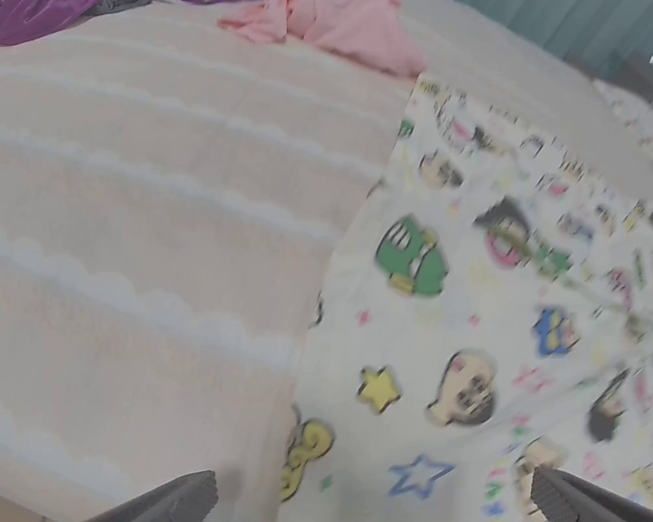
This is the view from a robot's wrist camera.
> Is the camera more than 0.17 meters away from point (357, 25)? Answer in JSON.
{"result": true}
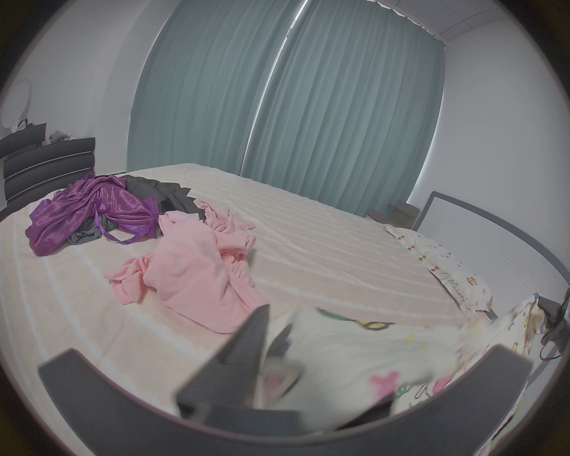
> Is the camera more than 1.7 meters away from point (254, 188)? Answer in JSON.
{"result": false}
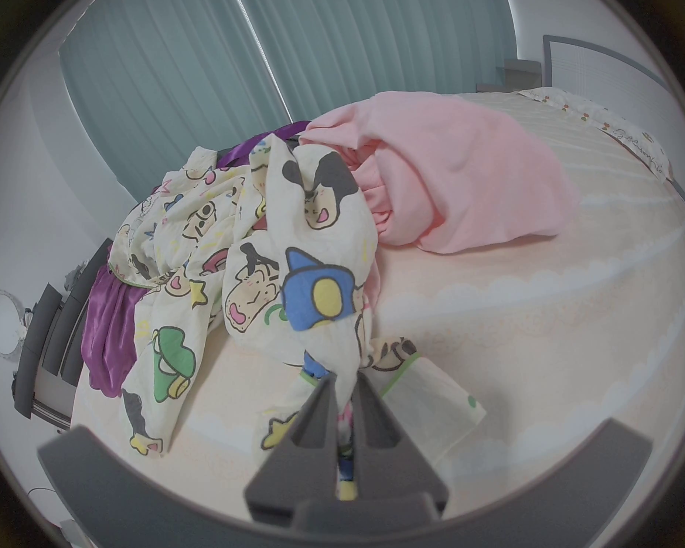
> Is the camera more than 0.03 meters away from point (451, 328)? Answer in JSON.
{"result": true}
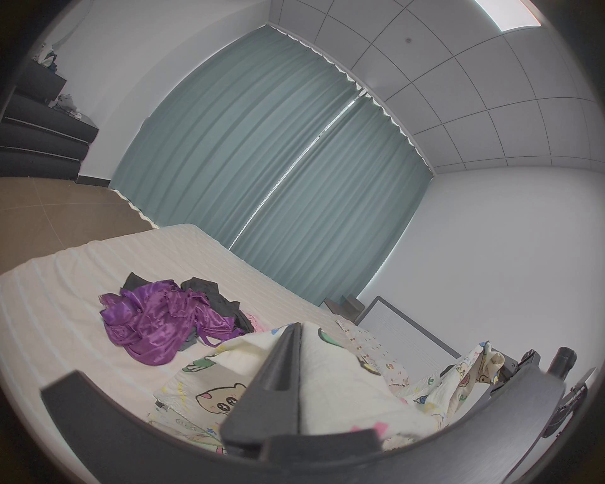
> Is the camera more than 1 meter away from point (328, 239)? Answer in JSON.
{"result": true}
